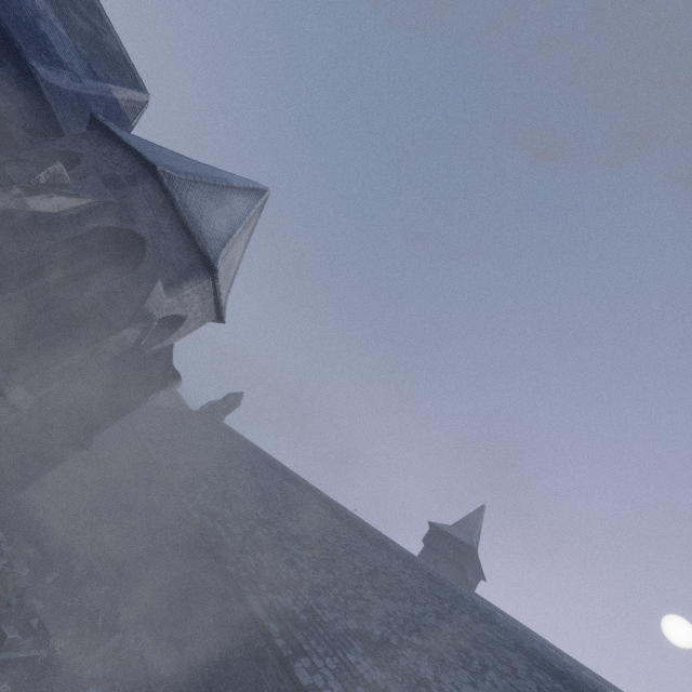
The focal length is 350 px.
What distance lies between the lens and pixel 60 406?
9.55 metres

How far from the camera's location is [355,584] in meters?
13.6

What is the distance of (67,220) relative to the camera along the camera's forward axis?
25.8ft

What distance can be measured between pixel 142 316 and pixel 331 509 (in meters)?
17.0

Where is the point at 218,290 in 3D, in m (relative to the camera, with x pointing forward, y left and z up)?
(10.79, 3.96, 1.74)

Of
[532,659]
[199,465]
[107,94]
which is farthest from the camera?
[199,465]

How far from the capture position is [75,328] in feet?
26.7

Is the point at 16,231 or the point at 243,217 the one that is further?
the point at 243,217

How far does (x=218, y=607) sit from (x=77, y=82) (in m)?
18.4

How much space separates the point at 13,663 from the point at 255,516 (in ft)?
40.8

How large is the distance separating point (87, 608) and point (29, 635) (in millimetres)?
3071

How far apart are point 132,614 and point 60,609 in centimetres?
483

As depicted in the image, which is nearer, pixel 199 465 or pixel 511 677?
pixel 511 677

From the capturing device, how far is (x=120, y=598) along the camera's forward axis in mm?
10984

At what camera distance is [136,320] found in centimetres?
827

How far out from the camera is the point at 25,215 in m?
7.31

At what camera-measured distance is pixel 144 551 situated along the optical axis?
15.2 m

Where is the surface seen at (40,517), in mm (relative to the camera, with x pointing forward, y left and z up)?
(10867, 9594, -5383)

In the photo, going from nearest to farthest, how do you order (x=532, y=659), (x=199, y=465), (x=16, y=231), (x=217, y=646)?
(x=16, y=231), (x=217, y=646), (x=532, y=659), (x=199, y=465)

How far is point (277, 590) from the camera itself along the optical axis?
12.1 meters

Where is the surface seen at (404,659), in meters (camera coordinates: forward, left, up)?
(10.39, -1.77, -9.40)

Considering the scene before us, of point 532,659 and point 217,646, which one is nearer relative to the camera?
point 217,646

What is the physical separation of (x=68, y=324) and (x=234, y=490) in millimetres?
14715
